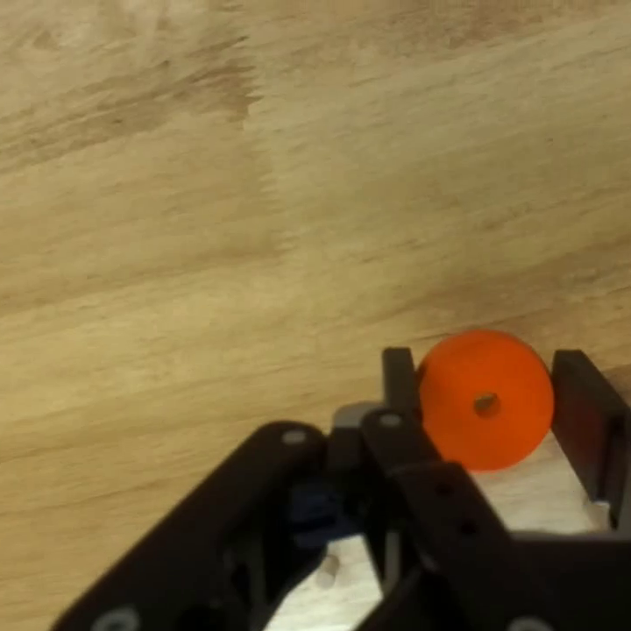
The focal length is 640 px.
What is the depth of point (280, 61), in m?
0.20
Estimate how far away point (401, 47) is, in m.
0.20
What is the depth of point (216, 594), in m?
0.08
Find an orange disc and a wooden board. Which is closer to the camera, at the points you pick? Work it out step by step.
Orange disc: at (486, 393), depth: about 16.3 cm
Wooden board: at (174, 198), depth: about 20.8 cm
Comparison: 16.3 < 20.8
Closer: orange disc
